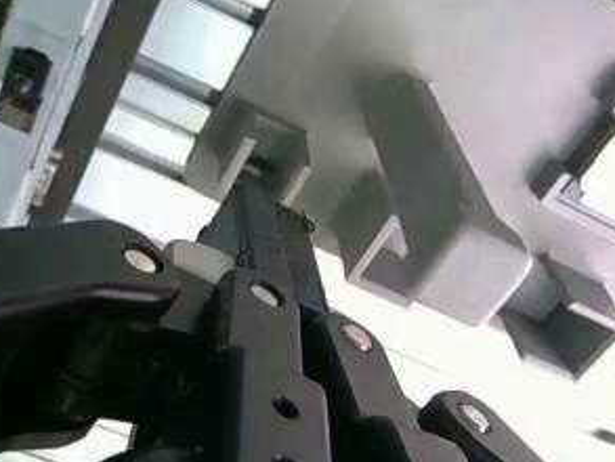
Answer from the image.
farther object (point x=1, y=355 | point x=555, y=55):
point x=555, y=55
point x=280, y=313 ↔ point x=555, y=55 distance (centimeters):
28
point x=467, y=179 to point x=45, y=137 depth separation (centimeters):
8
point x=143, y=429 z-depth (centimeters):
11
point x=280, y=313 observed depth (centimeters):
12
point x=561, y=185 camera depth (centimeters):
38
